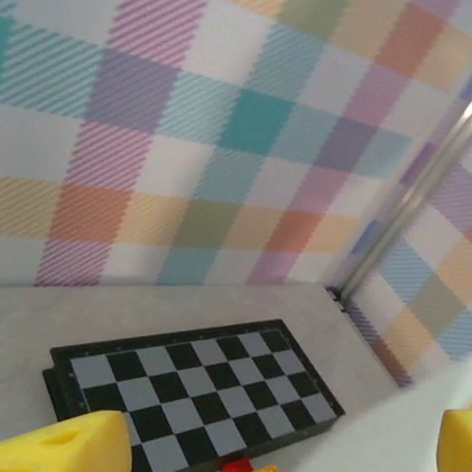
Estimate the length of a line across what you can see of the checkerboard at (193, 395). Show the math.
True size ~ 18.0 cm
Edge pixels: (172, 334), (218, 466)
Apparent size = sqrt((218 - 172)**2 + (466 - 334)**2) = 140 px
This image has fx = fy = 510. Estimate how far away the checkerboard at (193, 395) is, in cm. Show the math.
Depth = focal length * true size / apparent size = 510 * 18.0 / 140 = 65.6 cm
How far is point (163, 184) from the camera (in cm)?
68.6
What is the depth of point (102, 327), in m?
0.69
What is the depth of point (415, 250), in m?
0.97
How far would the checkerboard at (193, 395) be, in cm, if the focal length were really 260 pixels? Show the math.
Depth = focal length * true size / apparent size = 260 * 18.0 / 140 = 33.4 cm
